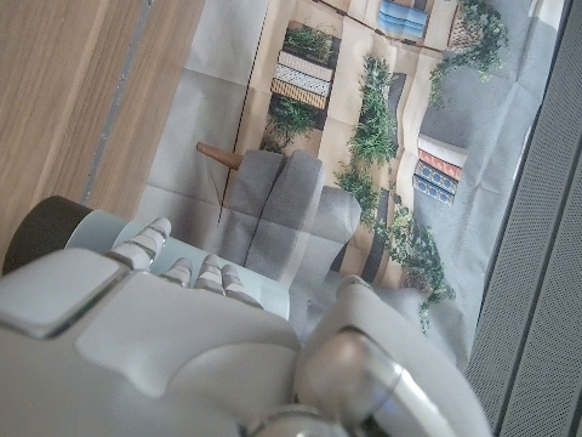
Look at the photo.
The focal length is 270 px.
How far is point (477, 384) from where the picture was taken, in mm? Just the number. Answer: 1213
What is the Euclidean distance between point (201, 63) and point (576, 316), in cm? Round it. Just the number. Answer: 158
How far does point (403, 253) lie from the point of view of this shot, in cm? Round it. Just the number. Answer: 65
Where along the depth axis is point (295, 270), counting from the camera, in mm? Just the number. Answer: 636
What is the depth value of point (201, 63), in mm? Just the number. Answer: 570
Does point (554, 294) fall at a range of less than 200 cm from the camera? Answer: Yep
